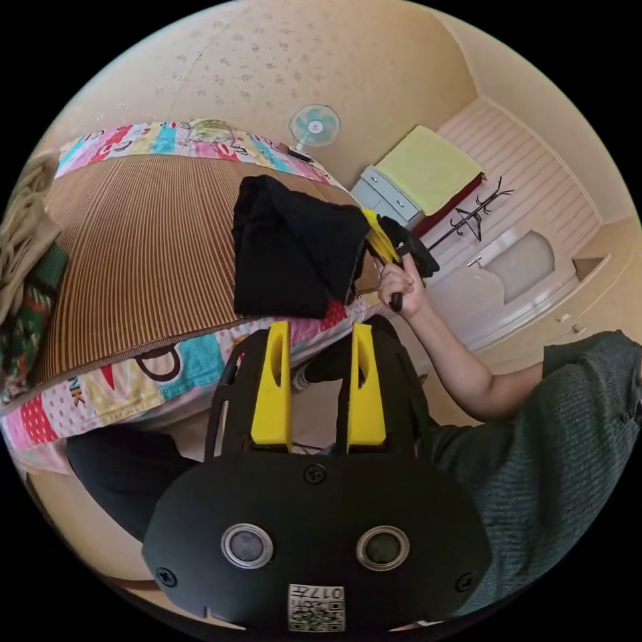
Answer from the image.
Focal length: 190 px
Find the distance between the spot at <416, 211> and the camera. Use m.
1.703
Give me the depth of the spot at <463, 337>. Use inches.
84.4
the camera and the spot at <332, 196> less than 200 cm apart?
Yes.
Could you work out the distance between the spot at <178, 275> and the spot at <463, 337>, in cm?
288.7
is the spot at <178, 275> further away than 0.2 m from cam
Yes.
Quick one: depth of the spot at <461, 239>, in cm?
182.3
